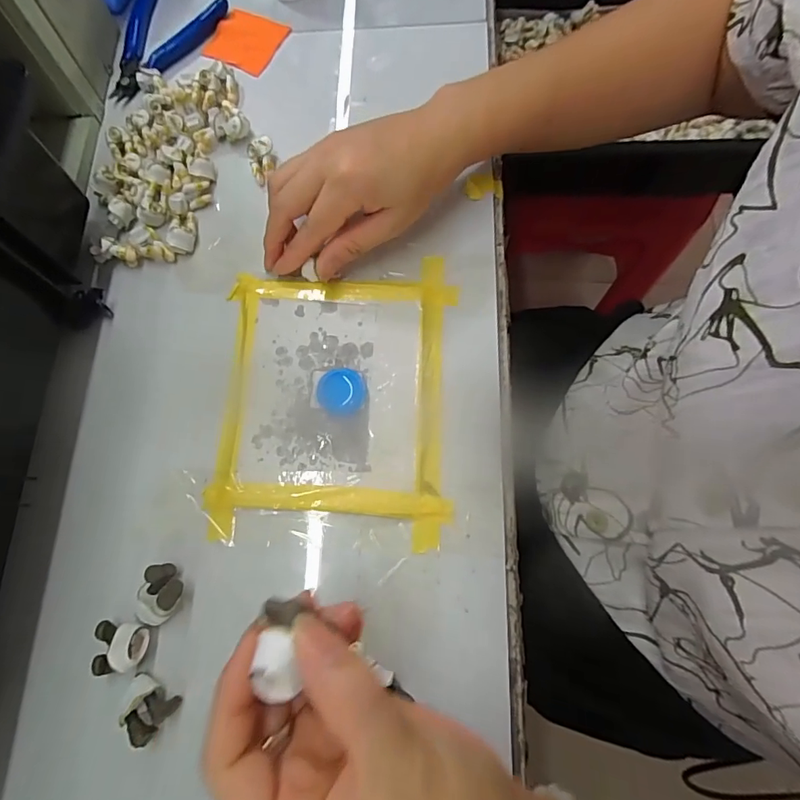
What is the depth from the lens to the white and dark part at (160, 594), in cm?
26.0
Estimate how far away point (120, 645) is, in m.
0.24
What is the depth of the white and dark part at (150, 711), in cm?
24.6
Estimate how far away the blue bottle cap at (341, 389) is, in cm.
29.0
